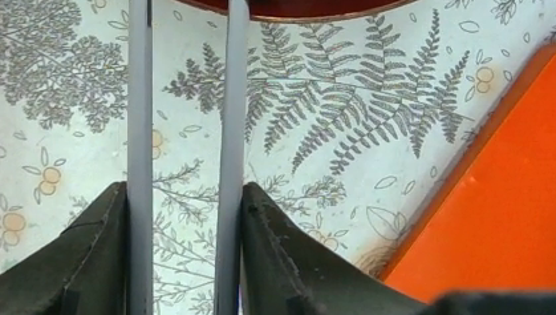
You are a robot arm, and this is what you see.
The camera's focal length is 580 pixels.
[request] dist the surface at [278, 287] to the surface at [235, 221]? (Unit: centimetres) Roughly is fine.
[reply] Around 4 cm, point to point.
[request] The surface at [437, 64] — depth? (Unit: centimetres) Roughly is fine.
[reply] Estimated at 31 cm.
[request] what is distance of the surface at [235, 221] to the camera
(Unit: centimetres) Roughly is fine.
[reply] Close to 12 cm.
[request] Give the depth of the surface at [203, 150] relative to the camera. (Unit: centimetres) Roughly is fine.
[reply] It's roughly 31 cm from the lens.
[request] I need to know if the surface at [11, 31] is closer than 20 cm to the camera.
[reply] No.
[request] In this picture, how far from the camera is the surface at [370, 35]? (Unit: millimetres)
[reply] Its depth is about 305 mm.
